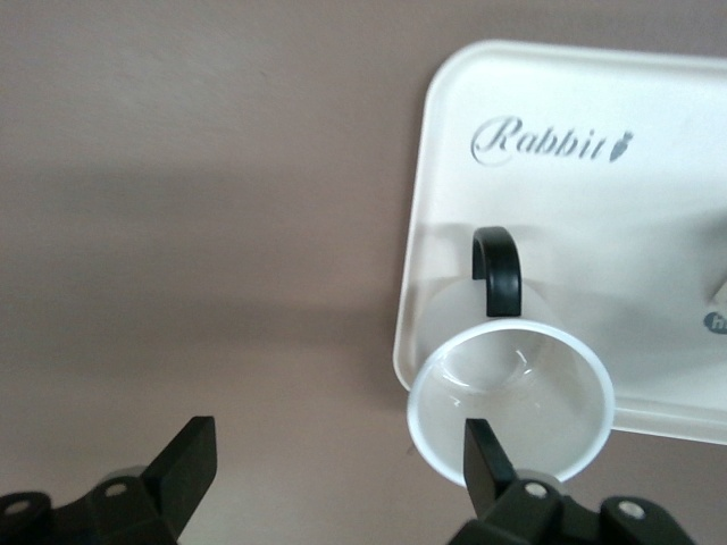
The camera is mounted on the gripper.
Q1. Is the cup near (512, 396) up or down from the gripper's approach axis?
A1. Move down.

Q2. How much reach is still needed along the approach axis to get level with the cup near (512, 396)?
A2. 124 mm.

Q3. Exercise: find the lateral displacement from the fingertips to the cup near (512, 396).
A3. Should be 106 mm right.

